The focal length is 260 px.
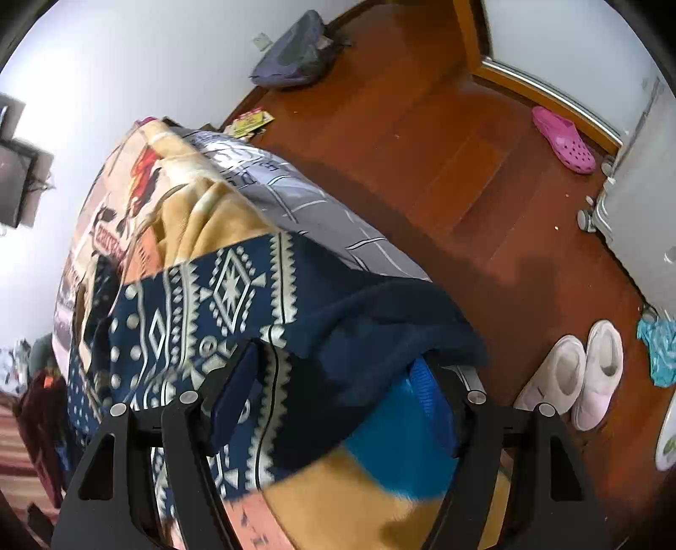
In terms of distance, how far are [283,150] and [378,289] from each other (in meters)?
1.000

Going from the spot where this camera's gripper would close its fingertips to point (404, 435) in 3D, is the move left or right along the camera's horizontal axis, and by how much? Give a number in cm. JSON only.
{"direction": "right", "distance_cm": 2.8}

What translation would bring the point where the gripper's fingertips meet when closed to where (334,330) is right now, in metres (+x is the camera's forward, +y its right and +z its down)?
(-0.024, 0.001, -0.015)

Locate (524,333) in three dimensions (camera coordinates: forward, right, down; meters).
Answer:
(0.452, 0.435, 0.121)

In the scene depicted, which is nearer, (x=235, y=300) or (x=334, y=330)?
(x=334, y=330)

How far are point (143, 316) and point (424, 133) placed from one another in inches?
32.15

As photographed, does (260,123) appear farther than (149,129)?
Yes

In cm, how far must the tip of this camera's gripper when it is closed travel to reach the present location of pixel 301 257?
5.0

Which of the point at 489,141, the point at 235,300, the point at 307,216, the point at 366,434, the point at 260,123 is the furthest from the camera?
the point at 260,123

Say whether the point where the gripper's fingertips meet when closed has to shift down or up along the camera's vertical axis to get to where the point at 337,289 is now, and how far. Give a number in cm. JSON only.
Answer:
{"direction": "up", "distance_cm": 3.2}

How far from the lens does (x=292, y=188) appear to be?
0.348 metres

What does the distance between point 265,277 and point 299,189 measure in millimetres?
250

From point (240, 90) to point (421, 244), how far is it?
1.231m

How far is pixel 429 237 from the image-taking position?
0.609 metres

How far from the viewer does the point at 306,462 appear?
8.5cm

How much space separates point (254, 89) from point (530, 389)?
166.2 centimetres

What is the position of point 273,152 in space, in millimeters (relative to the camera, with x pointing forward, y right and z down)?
(965, -230, -519)

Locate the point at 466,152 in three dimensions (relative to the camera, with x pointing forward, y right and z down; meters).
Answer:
(0.594, 0.381, -0.355)

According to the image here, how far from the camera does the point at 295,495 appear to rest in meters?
0.077

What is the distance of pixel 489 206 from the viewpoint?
0.545 metres

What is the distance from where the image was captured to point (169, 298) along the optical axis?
0.438ft

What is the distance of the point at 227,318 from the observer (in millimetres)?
127

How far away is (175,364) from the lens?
11.9cm

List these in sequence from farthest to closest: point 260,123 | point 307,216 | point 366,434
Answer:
point 260,123 → point 307,216 → point 366,434

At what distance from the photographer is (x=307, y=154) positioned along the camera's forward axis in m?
0.870

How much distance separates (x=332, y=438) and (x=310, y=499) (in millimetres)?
29
